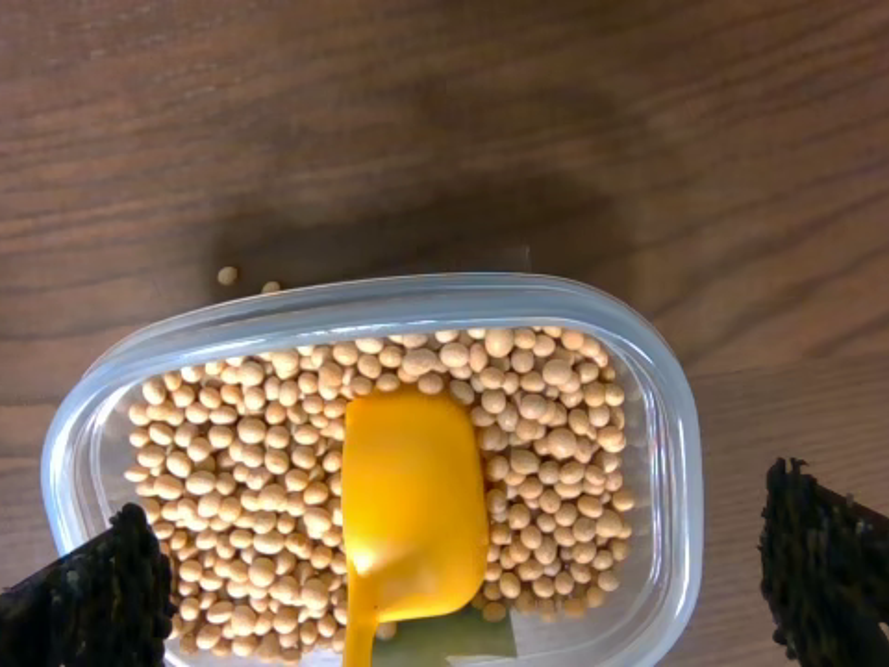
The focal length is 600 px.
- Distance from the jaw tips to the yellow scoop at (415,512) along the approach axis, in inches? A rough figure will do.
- 2 inches forward.
